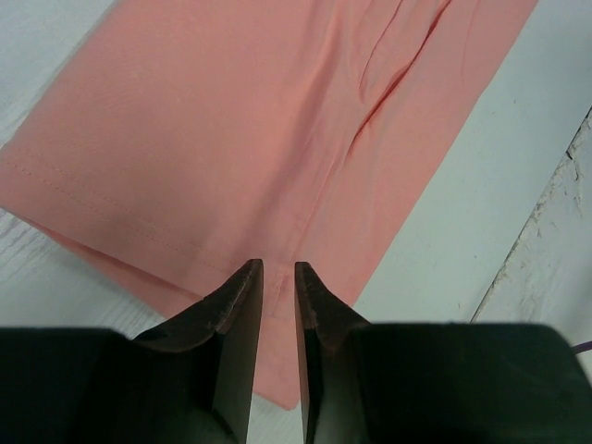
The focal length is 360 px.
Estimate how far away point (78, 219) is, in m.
0.171
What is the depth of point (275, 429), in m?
0.243
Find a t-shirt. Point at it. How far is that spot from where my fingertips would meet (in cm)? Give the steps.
Where the fingertips would meet: pixel (278, 268), depth ~ 14.9 cm
T-shirt: pixel (231, 119), depth ~ 20.4 cm
Forward = object depth - fingertip depth = 20.4 - 14.9 = 5.5 cm
Right of the fingertips ~ -2.9 cm
Down from the fingertips ~ -7.8 cm
Total distance = sqrt(forward**2 + right**2 + down**2) = sqrt(5.5**2 + (-2.9)**2 + (-7.8)**2) = 10.0 cm
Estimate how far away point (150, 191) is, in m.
0.186
